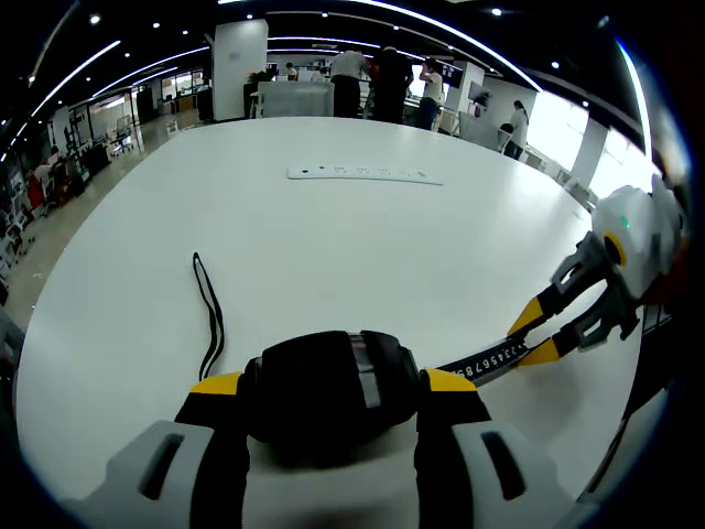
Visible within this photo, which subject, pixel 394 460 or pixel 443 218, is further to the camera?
pixel 443 218

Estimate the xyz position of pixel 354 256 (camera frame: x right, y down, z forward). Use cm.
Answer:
(1.1, -0.9, 23.2)

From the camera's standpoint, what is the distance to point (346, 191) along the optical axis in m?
0.33

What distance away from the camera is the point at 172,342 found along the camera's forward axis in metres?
0.14

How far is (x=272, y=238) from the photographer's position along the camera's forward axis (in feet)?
0.78

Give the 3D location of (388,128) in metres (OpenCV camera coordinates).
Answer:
(0.164, -0.491, 0.723)

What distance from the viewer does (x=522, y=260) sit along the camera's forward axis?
0.886 ft

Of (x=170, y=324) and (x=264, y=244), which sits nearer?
(x=170, y=324)

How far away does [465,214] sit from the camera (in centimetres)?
33.1

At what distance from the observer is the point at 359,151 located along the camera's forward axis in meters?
0.47

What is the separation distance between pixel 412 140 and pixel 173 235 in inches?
27.36

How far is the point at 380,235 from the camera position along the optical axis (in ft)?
0.86

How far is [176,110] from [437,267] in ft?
19.73

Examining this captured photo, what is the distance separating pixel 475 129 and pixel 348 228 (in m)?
2.32

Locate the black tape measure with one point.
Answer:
(321, 358)

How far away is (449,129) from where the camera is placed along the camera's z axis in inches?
136.62

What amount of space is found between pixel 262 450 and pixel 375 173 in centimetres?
41.2
